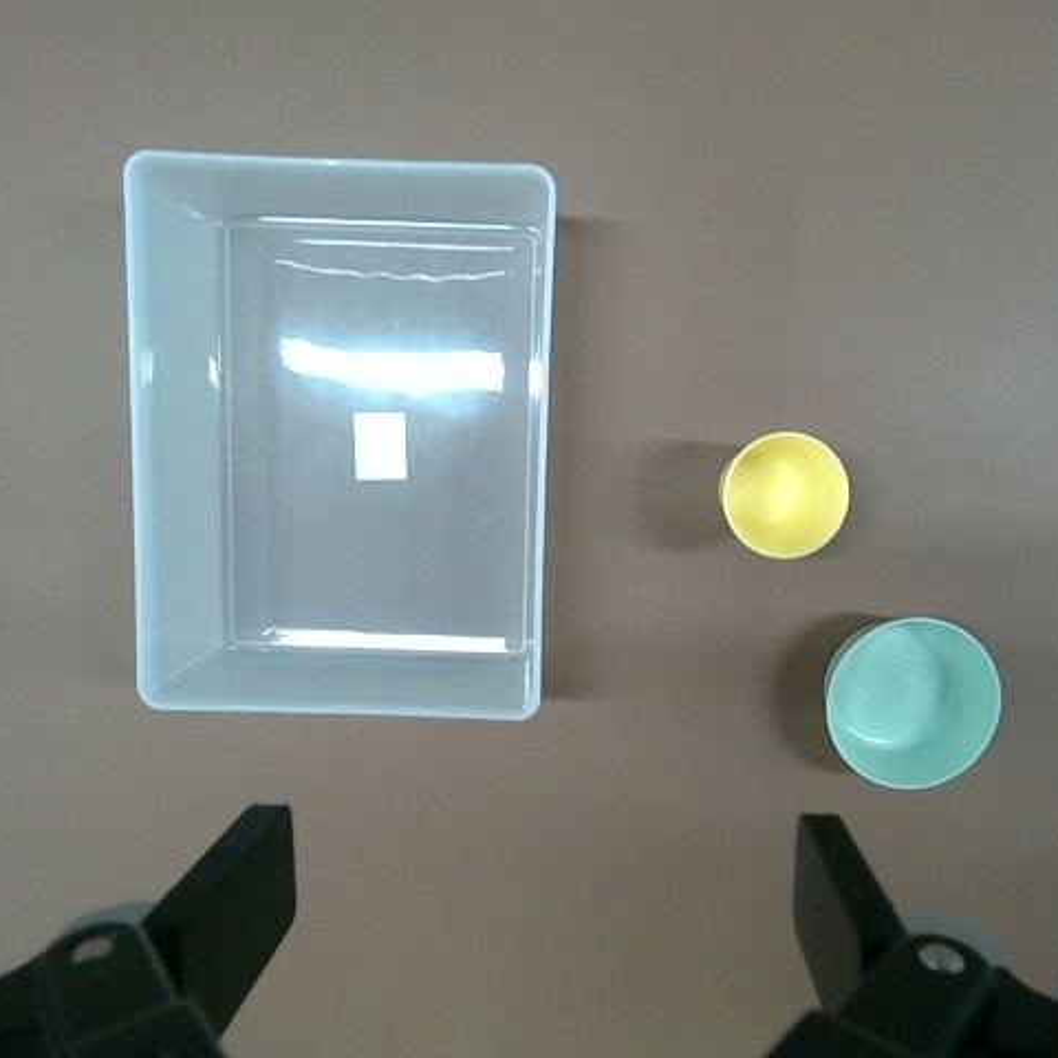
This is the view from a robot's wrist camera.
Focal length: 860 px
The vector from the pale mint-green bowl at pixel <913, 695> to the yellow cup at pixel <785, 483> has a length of 18.3 cm.
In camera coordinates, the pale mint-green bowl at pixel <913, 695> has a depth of 61.8 cm.
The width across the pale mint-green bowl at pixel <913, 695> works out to 11.5 cm.
